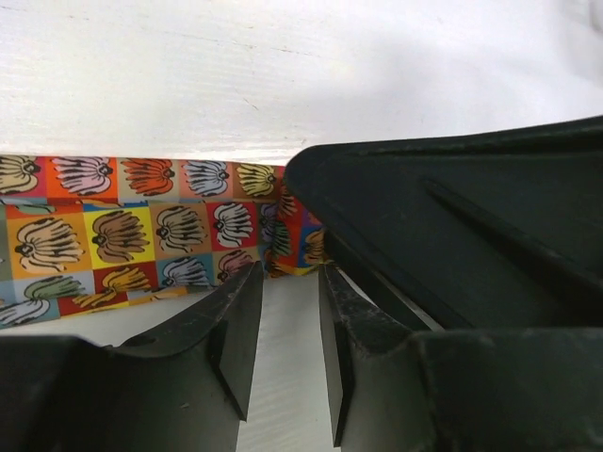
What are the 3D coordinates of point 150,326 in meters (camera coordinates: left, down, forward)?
(0.063, 0.039, 0.149)

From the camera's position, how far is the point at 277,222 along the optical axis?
0.16 m

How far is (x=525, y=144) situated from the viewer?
8.6cm

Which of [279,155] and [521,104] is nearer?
[279,155]

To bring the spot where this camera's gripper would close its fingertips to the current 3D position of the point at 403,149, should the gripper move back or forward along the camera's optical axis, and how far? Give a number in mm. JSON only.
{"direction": "back", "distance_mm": 56}

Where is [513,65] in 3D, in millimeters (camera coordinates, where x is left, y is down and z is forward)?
(-159, -126, 277)

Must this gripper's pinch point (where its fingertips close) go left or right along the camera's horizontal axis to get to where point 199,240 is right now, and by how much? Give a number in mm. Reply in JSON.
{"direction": "left", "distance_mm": 36}

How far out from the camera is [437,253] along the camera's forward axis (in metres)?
0.09

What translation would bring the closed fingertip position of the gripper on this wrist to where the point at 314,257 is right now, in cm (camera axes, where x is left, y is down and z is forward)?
(-1.0, -0.5, 1.1)

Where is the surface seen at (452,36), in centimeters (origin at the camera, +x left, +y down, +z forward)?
(-9.8, -12.9, 24.1)

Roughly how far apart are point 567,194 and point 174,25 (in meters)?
0.15

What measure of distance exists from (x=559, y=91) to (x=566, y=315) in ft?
1.04

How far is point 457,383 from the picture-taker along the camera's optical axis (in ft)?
0.10

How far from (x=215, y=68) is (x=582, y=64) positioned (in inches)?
13.69

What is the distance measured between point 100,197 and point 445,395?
14.1cm

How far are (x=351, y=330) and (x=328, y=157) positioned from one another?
0.05 meters

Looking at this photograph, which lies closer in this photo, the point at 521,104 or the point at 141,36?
the point at 141,36

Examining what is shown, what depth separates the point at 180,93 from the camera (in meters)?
0.15

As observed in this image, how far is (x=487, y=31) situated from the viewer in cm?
26.0

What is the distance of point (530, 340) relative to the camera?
0.03 m

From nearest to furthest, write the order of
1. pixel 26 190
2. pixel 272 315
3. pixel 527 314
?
pixel 527 314 → pixel 26 190 → pixel 272 315

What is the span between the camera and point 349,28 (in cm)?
19.8

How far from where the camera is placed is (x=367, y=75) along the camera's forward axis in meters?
0.20

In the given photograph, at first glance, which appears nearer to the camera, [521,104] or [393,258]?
[393,258]

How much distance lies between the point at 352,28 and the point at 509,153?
5.72 inches

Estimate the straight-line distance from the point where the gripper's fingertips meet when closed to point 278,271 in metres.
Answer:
0.02

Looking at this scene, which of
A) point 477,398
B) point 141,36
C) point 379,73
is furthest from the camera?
point 379,73
